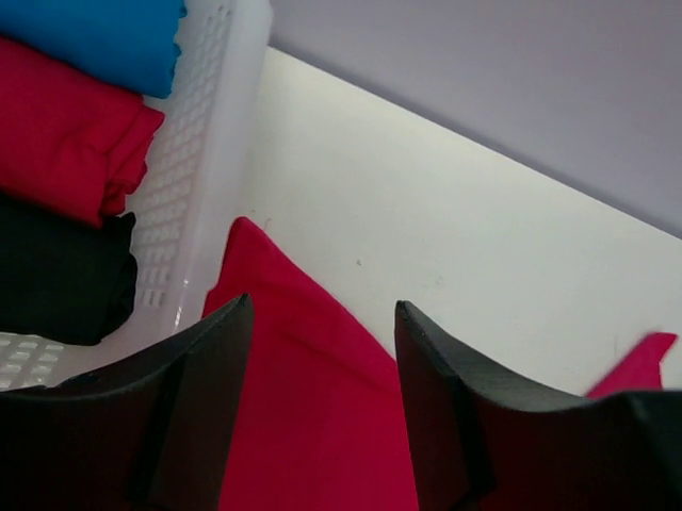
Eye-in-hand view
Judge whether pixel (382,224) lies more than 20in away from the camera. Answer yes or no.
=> No
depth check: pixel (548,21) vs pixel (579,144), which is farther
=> pixel (579,144)
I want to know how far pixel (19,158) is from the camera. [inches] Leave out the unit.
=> 7.2
